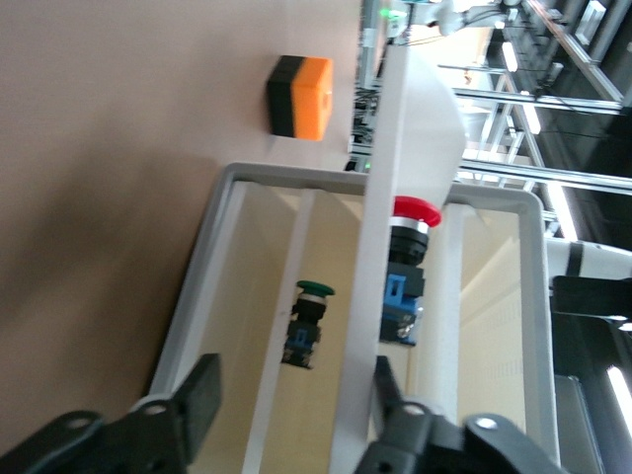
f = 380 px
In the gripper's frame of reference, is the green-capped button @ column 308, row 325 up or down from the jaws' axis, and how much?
Down 0.031 meters.
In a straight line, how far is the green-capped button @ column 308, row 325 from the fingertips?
Roughly 0.186 meters.
